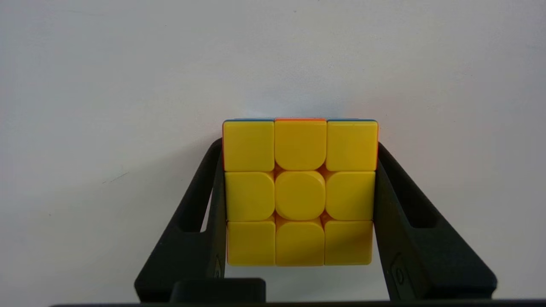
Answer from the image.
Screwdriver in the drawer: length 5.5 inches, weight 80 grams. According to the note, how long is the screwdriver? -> The screwdriver is 5.5 inches long.
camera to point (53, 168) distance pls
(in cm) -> Looks like 15 cm.
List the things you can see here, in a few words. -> Puzzle cube, black gripper, pale surface
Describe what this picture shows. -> A black gripper holds a puzzle cube with its yellow face toward the camera, above a plain pale surface.
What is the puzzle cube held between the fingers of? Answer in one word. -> Gripper
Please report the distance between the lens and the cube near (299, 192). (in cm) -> Approximately 11 cm.
